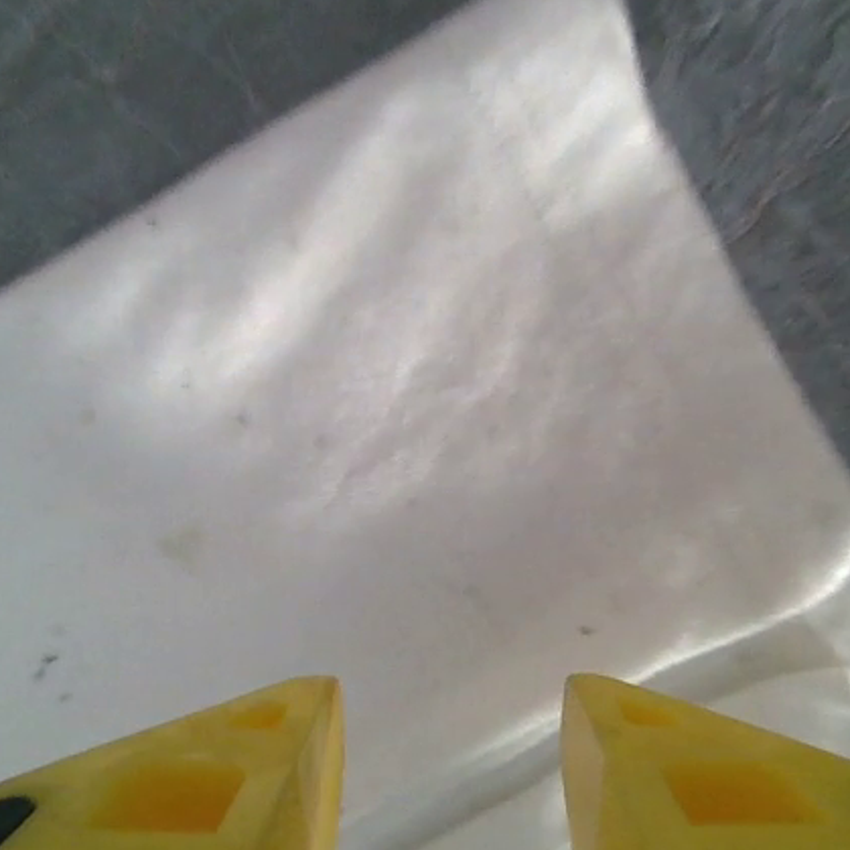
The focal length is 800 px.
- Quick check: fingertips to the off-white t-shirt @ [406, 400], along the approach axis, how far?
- approx. 62mm
